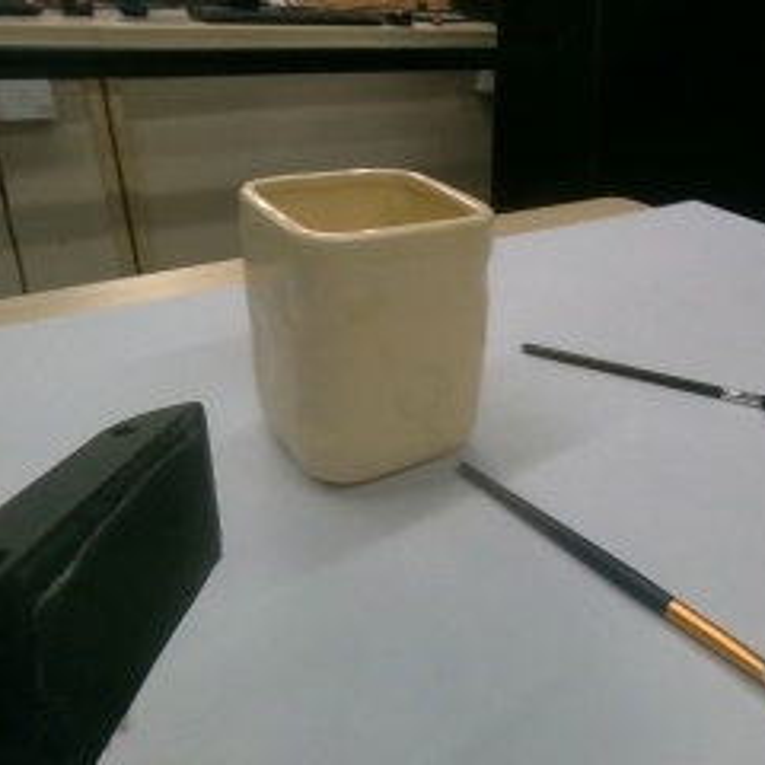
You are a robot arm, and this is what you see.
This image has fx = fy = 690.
Which sits closer to the frame's left border: the cup or the gold ferrule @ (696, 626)?
Answer:
the cup
If I exchange the positions of the gold ferrule and the cup, which way does the gold ferrule travel in this photo, right or left?
Answer:
left
